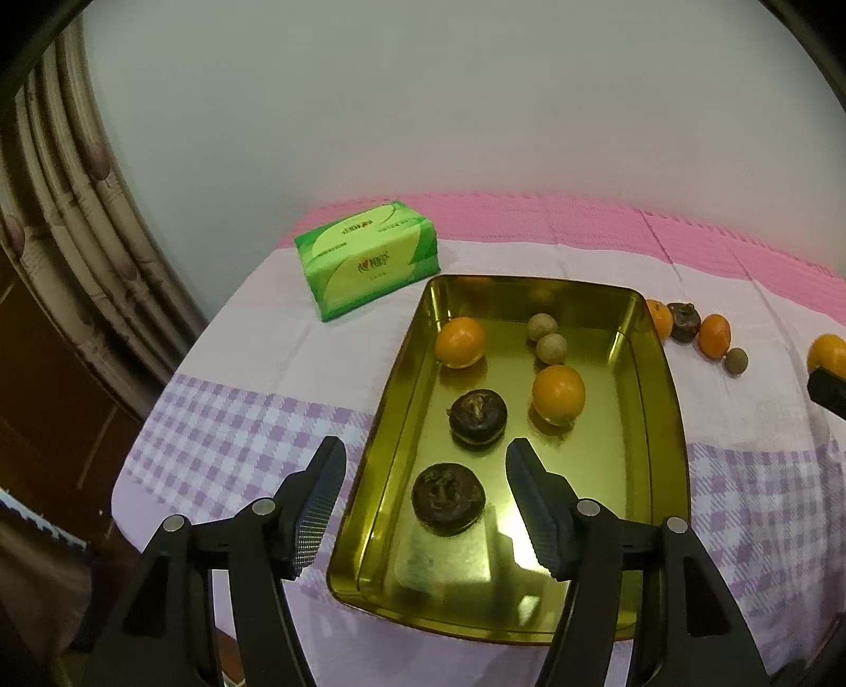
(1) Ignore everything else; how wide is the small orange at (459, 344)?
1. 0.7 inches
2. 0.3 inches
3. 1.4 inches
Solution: 3
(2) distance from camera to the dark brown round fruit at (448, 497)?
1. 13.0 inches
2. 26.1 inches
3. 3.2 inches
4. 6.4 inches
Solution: 4
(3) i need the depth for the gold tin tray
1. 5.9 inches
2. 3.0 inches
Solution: 1
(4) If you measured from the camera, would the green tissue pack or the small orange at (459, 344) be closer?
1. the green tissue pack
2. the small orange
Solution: 2
